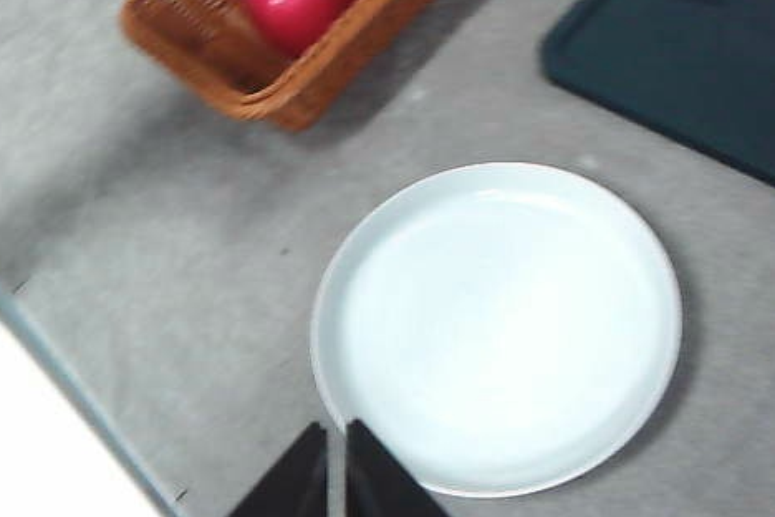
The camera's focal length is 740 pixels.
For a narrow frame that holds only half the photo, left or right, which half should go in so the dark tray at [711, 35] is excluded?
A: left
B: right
A
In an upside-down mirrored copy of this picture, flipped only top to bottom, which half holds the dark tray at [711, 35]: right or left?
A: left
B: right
B
